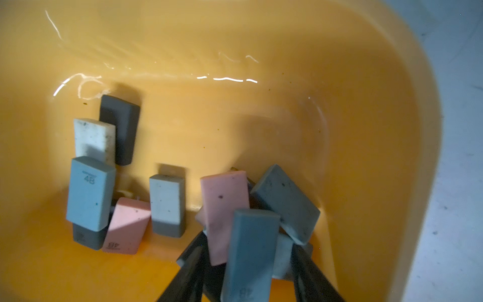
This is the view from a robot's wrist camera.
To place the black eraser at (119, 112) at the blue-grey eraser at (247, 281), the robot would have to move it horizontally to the right in the image.
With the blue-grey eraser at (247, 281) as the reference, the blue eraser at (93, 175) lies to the left in the picture.
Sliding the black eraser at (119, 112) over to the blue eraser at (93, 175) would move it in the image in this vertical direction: down.
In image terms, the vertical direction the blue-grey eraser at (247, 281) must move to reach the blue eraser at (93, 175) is up.
